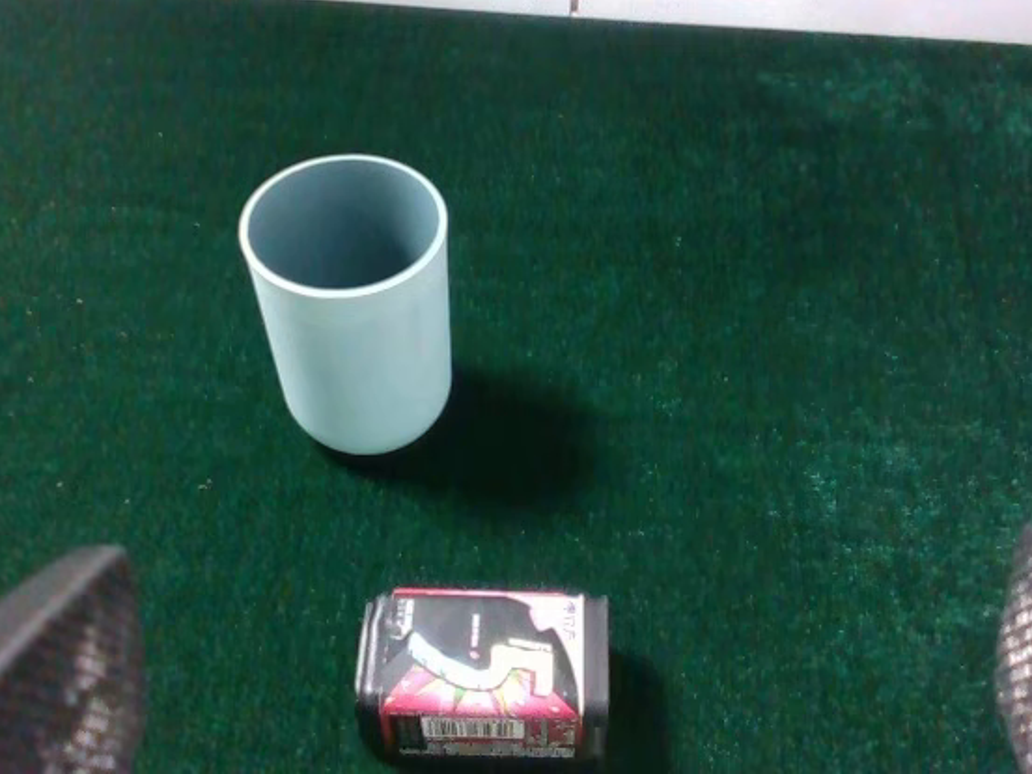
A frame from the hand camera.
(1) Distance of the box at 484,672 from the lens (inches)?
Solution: Estimated at 13.7 in.
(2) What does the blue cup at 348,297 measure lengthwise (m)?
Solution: I make the blue cup at 348,297 about 0.114 m.
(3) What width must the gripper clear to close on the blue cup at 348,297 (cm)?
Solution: Somewhere near 6.6 cm.
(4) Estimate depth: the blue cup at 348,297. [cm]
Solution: About 36.9 cm from the camera.
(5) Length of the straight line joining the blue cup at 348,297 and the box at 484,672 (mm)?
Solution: Straight line: 127 mm.
